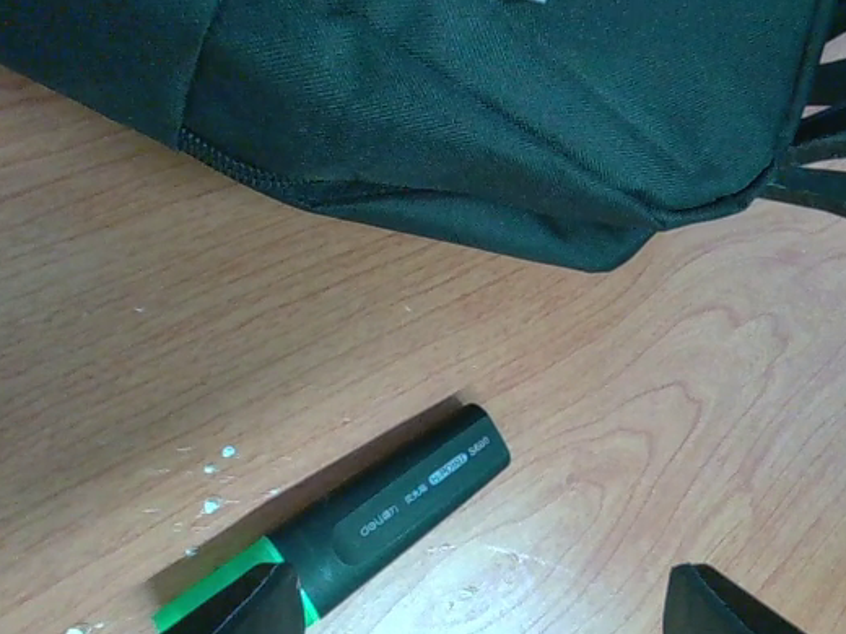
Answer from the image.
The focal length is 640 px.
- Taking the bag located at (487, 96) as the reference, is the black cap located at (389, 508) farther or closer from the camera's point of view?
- farther
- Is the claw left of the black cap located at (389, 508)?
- no
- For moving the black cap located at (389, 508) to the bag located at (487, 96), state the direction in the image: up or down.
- up
